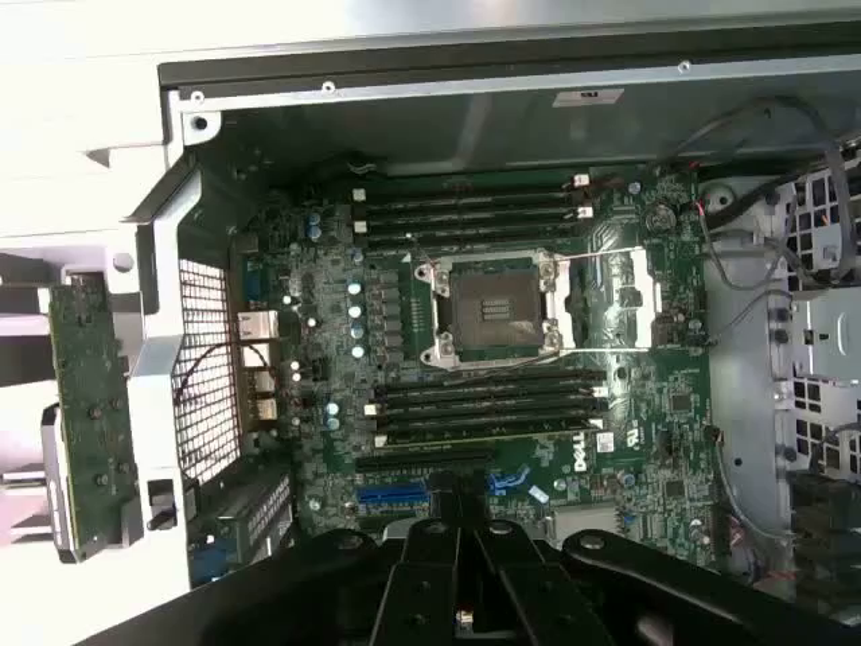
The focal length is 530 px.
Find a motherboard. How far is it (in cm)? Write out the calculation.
Position in the image: (498, 326)
Opposite edges: (248, 385), (707, 363)
Size in the image = sqrt((707 - 248)^2 + (385 - 363)^2) = 460 px
Real size: about 30.6 cm
Distance from the camera = focal length * real size / size in the image = 530 * 30.6 / 460 = 35.3 cm
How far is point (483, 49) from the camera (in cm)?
20.3
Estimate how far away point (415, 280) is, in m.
0.353
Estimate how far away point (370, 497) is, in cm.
35.4
